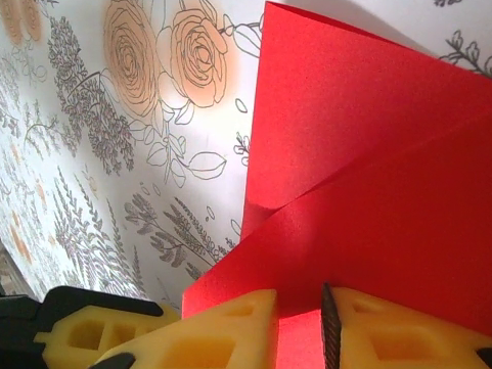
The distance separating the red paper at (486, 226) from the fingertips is 5 centimeters.
